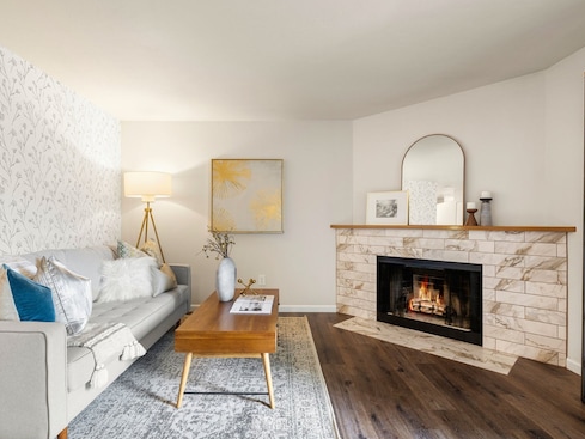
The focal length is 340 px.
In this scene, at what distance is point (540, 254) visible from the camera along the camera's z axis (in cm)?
282

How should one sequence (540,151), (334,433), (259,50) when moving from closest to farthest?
(334,433)
(259,50)
(540,151)

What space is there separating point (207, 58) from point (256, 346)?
6.83 ft

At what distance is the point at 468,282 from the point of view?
10.7ft

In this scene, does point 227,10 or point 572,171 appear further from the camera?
point 572,171

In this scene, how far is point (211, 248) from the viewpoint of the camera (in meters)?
4.04

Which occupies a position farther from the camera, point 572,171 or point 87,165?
point 87,165

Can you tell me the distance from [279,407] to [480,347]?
6.67 ft

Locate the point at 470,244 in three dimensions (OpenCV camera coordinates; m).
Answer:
(1.62, 0.23, 3.21)

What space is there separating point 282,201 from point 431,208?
1.62 metres

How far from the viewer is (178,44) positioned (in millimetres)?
2368

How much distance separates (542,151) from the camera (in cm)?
300

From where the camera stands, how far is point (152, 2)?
191 cm

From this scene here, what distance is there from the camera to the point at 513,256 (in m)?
2.96

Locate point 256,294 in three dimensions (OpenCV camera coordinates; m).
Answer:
(-0.32, 0.66, 2.94)

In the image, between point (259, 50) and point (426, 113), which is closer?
point (259, 50)

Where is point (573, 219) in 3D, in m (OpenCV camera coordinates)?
(2.10, 0.00, 2.68)

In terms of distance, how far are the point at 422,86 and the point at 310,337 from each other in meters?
2.56

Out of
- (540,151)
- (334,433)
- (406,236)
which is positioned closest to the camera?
(334,433)

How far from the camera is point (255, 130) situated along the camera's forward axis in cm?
413

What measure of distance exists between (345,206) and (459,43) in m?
2.08

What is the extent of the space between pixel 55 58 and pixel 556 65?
3.90 metres

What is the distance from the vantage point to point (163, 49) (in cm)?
242
